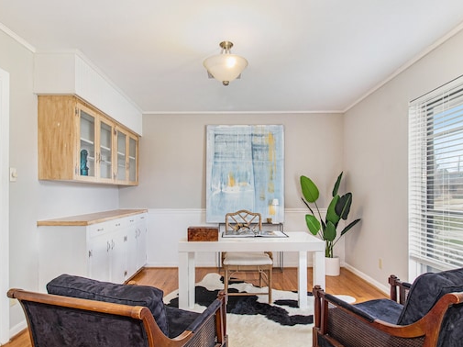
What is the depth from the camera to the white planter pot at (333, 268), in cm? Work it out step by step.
Opposite edges: (332, 257), (332, 276)
Actual size parallel to the image plane ≈ 27.9 cm
Size in pixels = 276 - 257 = 19 px
Focal length ≈ 310 px
Depth = focal length * actual size / size in pixels = 310 * 27.9 / 19 = 455.2 cm
